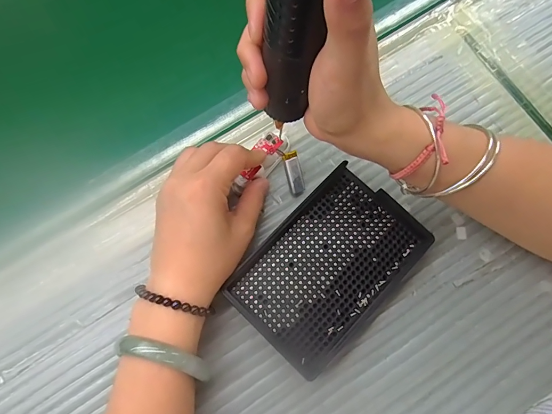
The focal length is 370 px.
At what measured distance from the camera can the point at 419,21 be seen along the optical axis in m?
0.352

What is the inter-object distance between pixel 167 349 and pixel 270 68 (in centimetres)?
17.6

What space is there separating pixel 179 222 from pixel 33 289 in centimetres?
13.8

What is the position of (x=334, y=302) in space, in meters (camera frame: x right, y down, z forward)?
(0.043, 0.071, 0.271)

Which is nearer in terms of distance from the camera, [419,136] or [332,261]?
[419,136]

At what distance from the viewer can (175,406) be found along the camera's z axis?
223 mm

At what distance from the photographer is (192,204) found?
23.3cm

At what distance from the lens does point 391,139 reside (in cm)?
21.5

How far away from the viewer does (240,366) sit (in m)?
0.276

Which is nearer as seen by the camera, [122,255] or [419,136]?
[419,136]

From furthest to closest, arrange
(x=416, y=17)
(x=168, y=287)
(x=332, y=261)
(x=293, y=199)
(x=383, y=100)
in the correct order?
(x=416, y=17) > (x=293, y=199) > (x=332, y=261) > (x=168, y=287) > (x=383, y=100)

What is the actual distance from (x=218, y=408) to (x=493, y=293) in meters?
0.227

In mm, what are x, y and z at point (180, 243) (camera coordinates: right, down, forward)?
(-61, 24, 237)

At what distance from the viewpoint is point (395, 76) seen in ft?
1.115

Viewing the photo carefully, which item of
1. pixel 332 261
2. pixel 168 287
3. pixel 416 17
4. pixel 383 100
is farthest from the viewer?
pixel 416 17

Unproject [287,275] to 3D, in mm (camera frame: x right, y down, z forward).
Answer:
(9, 51, 276)

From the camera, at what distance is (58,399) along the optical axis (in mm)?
263

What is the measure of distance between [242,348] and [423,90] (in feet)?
0.895

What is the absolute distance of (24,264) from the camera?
28.3 cm

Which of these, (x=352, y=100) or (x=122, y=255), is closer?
(x=352, y=100)

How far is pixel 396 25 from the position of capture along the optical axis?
36.0cm

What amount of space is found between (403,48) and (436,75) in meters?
0.039

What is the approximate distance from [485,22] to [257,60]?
0.274 m
